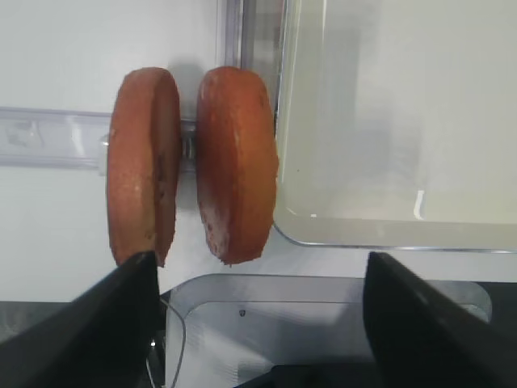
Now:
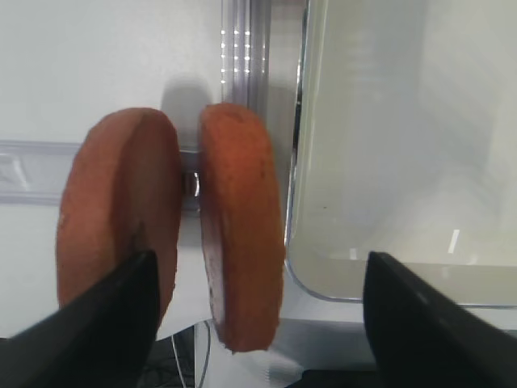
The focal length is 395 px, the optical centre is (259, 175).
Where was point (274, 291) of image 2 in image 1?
[272, 190]
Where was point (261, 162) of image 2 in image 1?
[261, 96]
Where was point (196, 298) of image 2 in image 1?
[187, 257]
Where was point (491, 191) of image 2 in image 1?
[429, 156]
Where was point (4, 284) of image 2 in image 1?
[7, 246]
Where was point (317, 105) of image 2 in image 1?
[292, 83]
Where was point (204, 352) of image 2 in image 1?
[175, 353]
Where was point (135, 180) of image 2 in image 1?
[162, 113]
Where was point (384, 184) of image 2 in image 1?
[346, 151]
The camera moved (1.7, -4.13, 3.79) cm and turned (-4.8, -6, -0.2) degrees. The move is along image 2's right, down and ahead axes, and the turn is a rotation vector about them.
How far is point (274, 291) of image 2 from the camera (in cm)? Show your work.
Match in image 1: (272, 190)
Lens distortion: small
With the camera's turn undone = (272, 190) rotated by (4.8, 6, 0.2) degrees = (314, 157)
Shift in y = 157 - 291 = -134 px
Pixels from centre = 157 - 175 = -18 px
Depth = (focal length * move down - pixels from centre * move ahead) / shift = (395 * (-4.13) - (-18) * 3.79) / (-134) = (-1631.35 - (-68.22)) / (-134) = -1563.13 / (-134) = 11.7 cm
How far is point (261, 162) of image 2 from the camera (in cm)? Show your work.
Match in image 1: (261, 96)
Lens distortion: small
With the camera's turn undone = (261, 96) rotated by (4.8, 6, 0.2) degrees = (303, 60)
Shift in y = 60 - 162 = -102 px
Pixels from centre = 60 - 175 = -115 px
Depth = (focal length * move down - pixels from centre * move ahead) / shift = (395 * (-4.13) - (-115) * 3.79) / (-102) = (-1631.35 - (-435.85)) / (-102) = -1195.5 / (-102) = 11.7 cm
